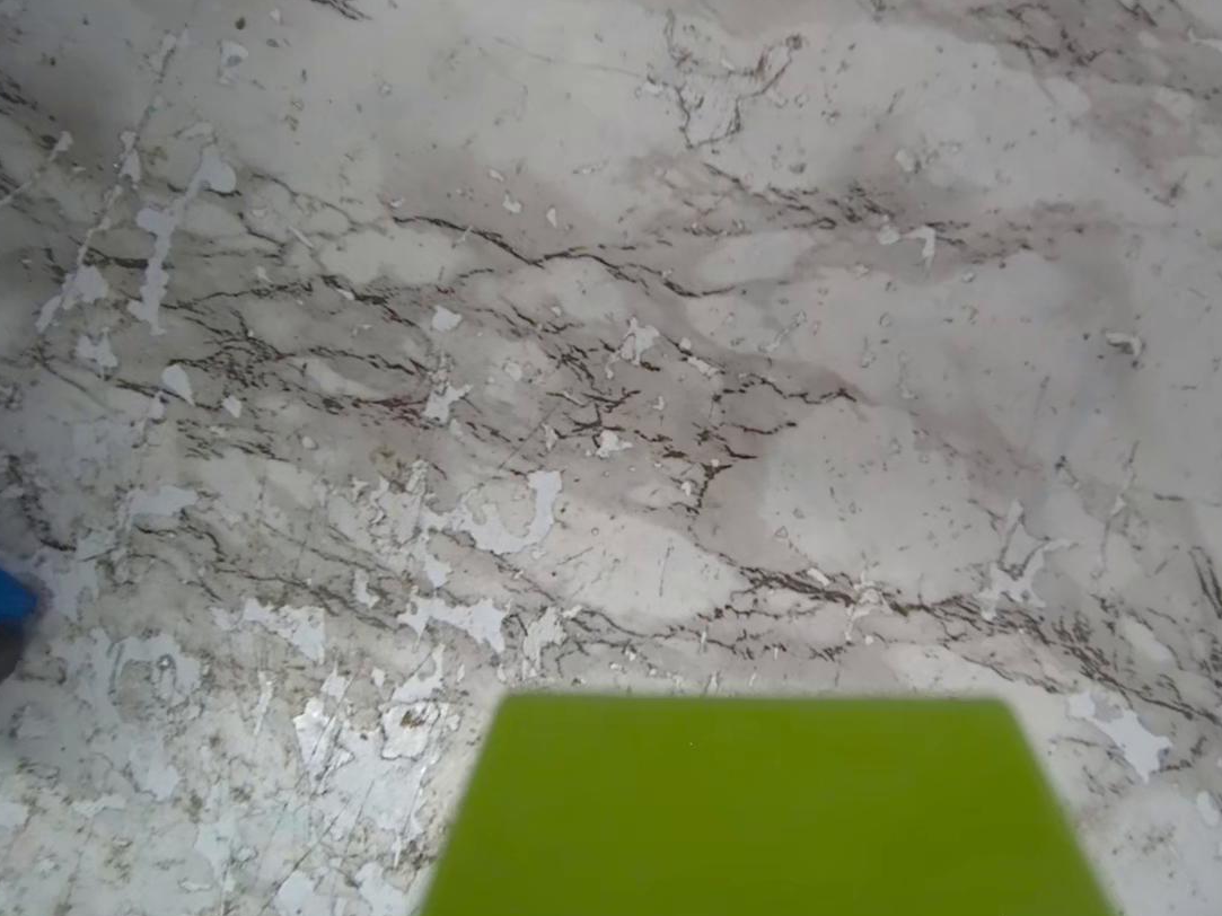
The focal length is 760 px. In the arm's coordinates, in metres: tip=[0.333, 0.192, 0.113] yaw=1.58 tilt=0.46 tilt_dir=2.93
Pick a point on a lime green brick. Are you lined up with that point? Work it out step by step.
Lime green brick: pixel (893, 879)
Where the gripper would land: (675, 632)
Gap right in the image ≈ 0.006 m
Gap up in the image ≈ 0.023 m (measured parallel to the ground, though from here the point appears below the landing spot)
Image right, in the arm's axes = (cos(yaw), sin(yaw)) = (cos(1.58), sin(1.58)) = (-0.009, 1.000)
Image up, in the arm's axes = (-sin(yaw), cos(yaw)) = (-1.000, -0.009)
Move = gap right * image right + gap up * image up = 0.006 * (-0.009, 1.000) + 0.023 * (-1.000, -0.009) = (-0.023, 0.006) m
Goal = tip + move = (0.333, 0.192) + (-0.023, 0.006) = (0.310, 0.198) m
Distance to move = sqrt((-0.023)^2 + 0.006^2) = 0.024 m
Lined up (within 0.02 m)? 0.024 >= 0.02, so no
